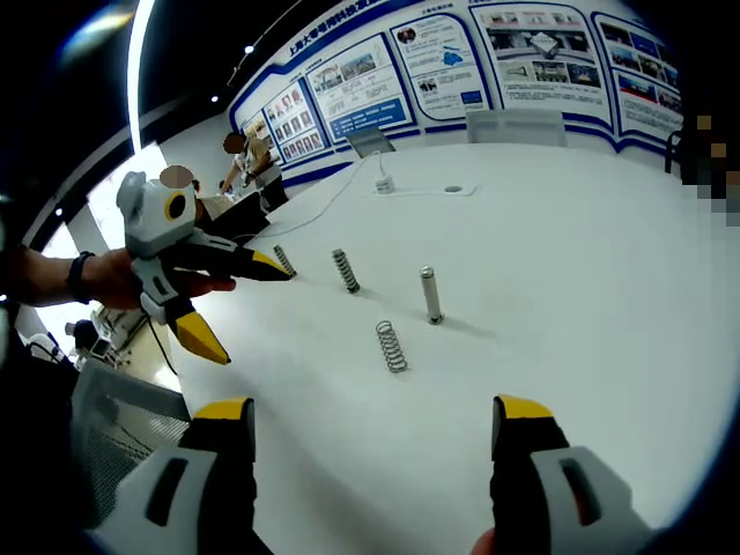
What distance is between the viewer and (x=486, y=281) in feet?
0.80

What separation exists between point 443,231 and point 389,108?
2.29m

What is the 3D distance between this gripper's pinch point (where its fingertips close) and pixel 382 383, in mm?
70

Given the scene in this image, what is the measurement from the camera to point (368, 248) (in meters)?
0.38

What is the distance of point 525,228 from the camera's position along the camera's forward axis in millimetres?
293

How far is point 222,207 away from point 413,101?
1.91m

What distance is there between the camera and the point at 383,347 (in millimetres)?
218

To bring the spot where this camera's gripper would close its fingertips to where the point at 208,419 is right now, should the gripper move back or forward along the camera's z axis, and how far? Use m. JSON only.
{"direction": "back", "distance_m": 0.050}

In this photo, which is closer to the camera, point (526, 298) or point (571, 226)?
point (526, 298)

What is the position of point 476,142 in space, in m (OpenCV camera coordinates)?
(0.436, -0.613, 0.842)

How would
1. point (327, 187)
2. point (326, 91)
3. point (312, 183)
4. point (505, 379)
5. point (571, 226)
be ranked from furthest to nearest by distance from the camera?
point (312, 183) > point (326, 91) > point (327, 187) > point (571, 226) > point (505, 379)

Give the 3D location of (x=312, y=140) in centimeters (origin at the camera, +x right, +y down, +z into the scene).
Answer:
(-81.9, -192.7, 272.3)

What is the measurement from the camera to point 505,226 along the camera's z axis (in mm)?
311

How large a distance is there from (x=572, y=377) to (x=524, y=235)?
0.698 ft

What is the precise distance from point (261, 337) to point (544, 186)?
570 millimetres

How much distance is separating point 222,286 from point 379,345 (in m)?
0.18

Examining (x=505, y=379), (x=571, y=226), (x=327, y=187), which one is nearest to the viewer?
(x=505, y=379)

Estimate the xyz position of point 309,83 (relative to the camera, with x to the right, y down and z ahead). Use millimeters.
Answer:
(-786, -2430, 2084)

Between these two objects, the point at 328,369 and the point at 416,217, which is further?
the point at 416,217

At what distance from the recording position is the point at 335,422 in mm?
174

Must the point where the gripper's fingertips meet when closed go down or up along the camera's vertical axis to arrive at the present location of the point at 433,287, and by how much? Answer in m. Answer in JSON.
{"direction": "up", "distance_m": 0.061}

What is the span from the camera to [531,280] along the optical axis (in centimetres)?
22.1

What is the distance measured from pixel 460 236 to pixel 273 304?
291 millimetres

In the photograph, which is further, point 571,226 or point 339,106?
point 339,106

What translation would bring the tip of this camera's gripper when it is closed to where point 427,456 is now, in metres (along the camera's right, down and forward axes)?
(0.032, 0.054, 0.008)

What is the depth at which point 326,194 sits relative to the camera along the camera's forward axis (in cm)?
75.0

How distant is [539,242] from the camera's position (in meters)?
0.26
